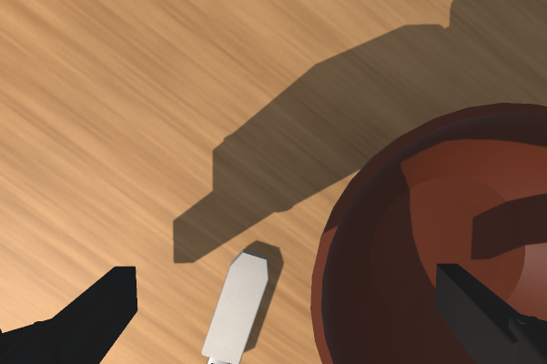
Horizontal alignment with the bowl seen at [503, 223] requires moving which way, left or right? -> Right!
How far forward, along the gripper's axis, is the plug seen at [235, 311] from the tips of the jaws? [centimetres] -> Approx. 1.5 centimetres.
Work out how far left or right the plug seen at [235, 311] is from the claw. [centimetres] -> That's 1.8 centimetres to the left.
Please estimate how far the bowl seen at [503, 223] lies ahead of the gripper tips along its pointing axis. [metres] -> About 0.023 metres along the axis.
